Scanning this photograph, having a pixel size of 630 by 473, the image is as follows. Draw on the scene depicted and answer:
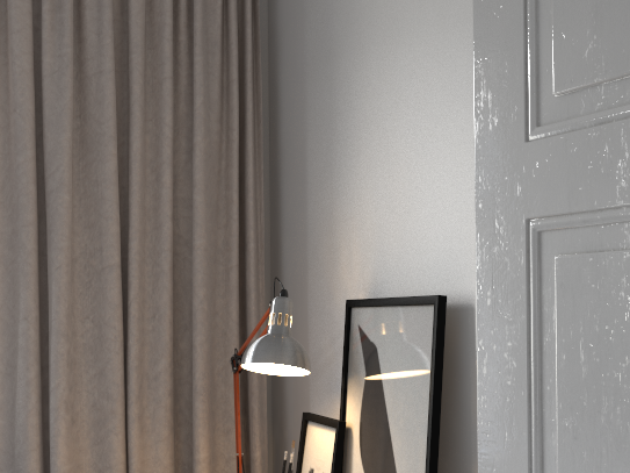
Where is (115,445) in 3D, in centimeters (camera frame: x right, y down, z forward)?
(-56, 58, 284)

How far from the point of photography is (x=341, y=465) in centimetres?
238

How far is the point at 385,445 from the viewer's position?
2.15 meters

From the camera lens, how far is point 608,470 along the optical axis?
1.34 metres

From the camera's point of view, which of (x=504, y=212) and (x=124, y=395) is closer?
(x=504, y=212)

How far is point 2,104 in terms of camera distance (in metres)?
2.89

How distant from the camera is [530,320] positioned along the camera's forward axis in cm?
149

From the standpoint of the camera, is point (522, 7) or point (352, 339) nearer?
point (522, 7)

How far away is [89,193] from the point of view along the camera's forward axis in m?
2.92

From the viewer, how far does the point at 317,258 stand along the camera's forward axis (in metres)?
2.78

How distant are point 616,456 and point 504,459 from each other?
0.77 ft

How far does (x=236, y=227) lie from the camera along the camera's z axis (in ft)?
9.93

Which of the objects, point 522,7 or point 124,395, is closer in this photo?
point 522,7

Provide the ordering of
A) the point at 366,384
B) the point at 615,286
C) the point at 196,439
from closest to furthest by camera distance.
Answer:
the point at 615,286, the point at 366,384, the point at 196,439

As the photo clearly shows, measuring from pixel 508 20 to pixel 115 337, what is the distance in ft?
5.49

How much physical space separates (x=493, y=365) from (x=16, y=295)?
5.47ft

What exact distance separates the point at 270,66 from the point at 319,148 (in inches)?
21.2

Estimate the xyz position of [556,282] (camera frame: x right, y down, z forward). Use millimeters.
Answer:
(339, 65, 1441)

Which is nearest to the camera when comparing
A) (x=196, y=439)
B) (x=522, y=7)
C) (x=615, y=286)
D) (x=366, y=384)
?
(x=615, y=286)

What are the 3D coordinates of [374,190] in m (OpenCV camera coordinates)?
(0.14, -0.11, 2.42)

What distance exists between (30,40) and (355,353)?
1.30m

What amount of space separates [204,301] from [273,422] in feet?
1.56

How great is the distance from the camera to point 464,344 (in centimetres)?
197
